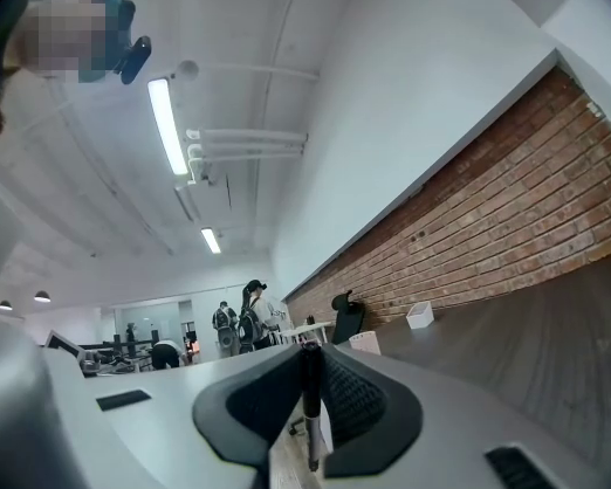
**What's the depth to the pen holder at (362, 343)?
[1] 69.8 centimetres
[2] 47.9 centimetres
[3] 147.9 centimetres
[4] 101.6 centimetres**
2

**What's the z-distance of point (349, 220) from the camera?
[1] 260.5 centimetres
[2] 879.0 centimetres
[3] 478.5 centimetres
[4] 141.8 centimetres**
4

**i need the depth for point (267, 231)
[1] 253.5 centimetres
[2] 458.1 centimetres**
2

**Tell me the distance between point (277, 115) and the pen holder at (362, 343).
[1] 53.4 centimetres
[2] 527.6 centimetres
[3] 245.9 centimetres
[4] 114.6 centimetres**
3

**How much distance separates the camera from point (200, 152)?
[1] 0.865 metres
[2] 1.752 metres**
2

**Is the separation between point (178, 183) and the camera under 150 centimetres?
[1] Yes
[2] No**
2

